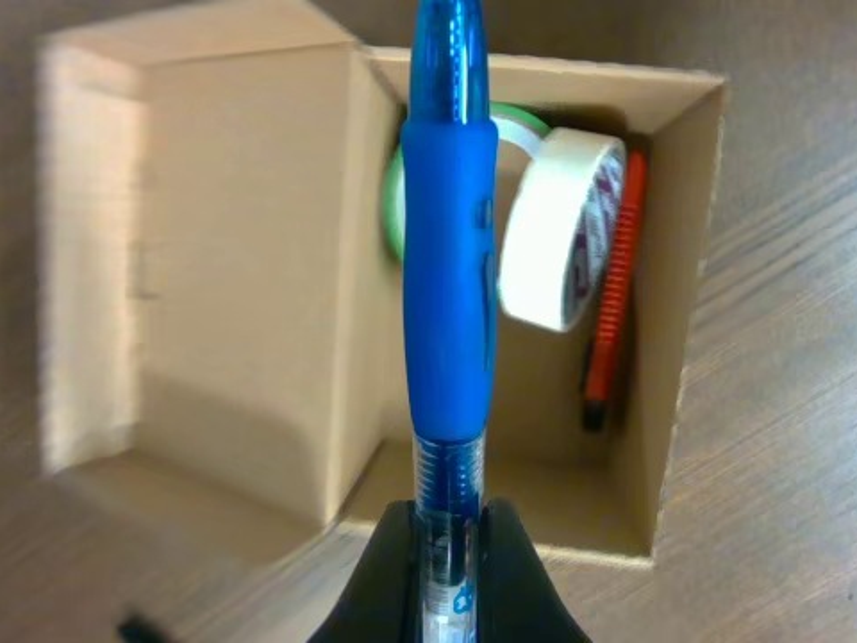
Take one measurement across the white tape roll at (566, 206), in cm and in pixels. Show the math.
Physical size ≈ 8.3 cm
Opposite edges: (538, 325), (582, 132)
Size in pixels = √((582 - 538)² + (325 - 132)²) = 198 px
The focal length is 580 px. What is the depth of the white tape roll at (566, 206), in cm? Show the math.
Depth = focal length · physical size / size in pixels = 580 · 8.3 / 198 = 24.3 cm
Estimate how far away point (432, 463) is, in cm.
8.0
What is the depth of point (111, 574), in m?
0.358
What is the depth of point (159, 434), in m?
0.283
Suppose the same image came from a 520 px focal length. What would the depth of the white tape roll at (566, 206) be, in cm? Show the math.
Depth = focal length · physical size / size in pixels = 520 · 8.3 / 198 = 21.8 cm
